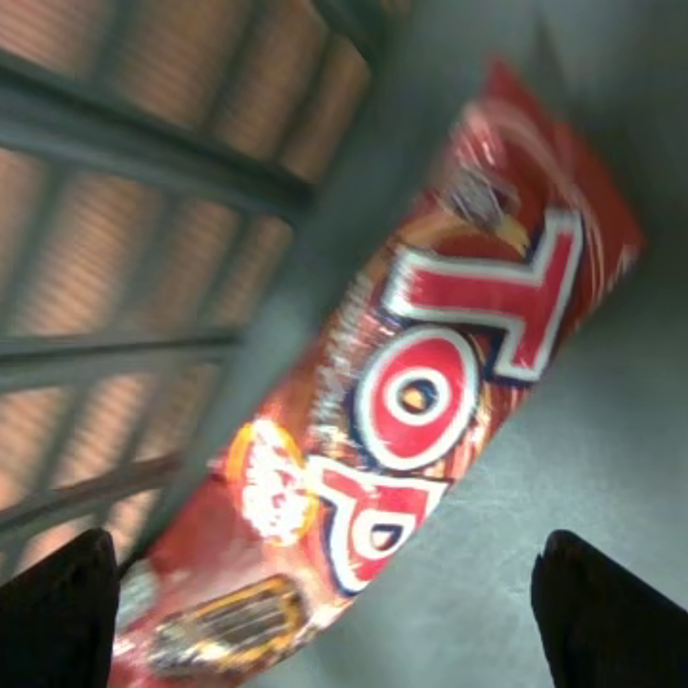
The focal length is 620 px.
**As viewed from the wrist camera, by how much is the red candy bar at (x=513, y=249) above or below the gripper's line?**
up: 39 mm

**In the direction the gripper is pointing, how far off is the red candy bar?**
37 mm

**Please report the left/right offset of the red candy bar from the gripper.**
right: 35 mm

